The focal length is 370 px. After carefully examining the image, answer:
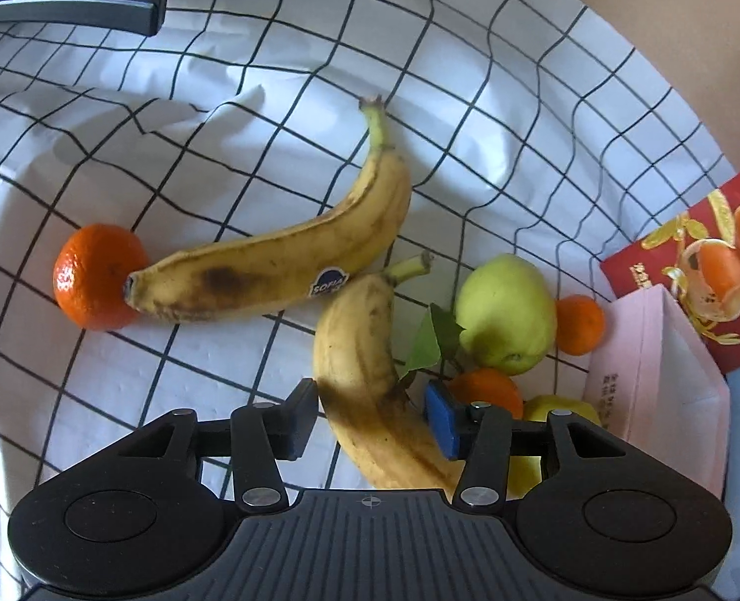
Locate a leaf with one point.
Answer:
(430, 342)

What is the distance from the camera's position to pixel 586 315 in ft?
0.727

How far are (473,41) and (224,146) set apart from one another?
0.555 ft

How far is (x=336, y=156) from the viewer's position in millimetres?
212

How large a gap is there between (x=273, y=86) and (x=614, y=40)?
24.1 centimetres

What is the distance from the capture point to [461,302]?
19.8cm

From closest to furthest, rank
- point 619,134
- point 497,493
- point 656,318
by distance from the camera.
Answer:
point 497,493, point 656,318, point 619,134

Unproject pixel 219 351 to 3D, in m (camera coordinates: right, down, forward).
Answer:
(-0.073, 0.025, 0.170)

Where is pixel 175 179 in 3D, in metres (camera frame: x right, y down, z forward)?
(-0.110, -0.069, 0.181)

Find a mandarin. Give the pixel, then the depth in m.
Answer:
[96, 275], 0.120 m

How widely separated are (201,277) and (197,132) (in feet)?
0.362

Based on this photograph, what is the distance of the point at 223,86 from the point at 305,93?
0.179ft

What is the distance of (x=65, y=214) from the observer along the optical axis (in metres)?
0.135

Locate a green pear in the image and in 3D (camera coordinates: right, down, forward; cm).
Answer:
[504,312], at (6.7, 0.6, 17.7)

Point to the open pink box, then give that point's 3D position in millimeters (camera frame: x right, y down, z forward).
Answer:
(655,369), at (188, 46, 188)

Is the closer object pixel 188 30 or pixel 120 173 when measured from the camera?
pixel 120 173

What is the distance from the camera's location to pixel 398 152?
0.204m

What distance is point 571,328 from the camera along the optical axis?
22.5 cm

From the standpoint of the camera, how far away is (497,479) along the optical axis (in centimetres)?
6.5

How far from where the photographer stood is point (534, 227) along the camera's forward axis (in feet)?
0.852

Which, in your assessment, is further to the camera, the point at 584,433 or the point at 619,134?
the point at 619,134
